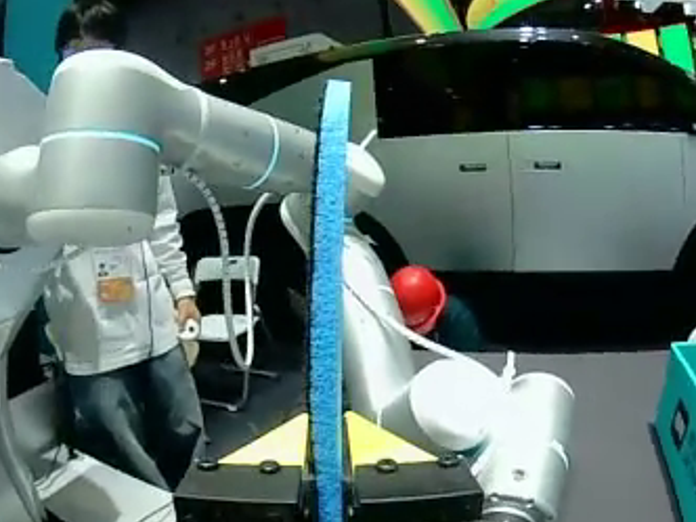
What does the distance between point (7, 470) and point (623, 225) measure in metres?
2.686

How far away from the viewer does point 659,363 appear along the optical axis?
71.4 cm

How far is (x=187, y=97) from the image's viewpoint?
404mm

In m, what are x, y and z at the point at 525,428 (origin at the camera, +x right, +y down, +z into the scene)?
(0.187, 0.175, 0.416)

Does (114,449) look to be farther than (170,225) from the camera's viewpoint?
No

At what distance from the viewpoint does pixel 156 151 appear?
383 mm

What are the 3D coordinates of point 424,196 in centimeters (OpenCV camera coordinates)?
(44.0, -37.1, 250.4)

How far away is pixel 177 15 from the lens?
5377 millimetres

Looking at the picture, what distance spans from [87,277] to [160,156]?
0.764 meters

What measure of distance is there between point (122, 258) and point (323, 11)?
16.952 feet

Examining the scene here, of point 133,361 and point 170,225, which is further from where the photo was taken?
point 170,225

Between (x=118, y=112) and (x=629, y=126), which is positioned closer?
(x=118, y=112)

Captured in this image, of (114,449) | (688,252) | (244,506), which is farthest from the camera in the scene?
(688,252)

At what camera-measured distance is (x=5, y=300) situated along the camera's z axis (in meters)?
0.476

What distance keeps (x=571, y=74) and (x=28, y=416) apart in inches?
110.66

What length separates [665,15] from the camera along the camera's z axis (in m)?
4.184

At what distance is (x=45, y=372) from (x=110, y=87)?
1.017 metres

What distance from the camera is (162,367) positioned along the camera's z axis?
1134mm

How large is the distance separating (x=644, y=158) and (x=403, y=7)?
15.041 ft

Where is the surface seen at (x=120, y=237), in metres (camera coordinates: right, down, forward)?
(-0.208, -0.021, 0.369)

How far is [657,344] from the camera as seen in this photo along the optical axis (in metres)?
2.151

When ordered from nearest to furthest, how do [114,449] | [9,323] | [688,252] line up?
1. [9,323]
2. [114,449]
3. [688,252]

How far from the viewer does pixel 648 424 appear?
1.796ft
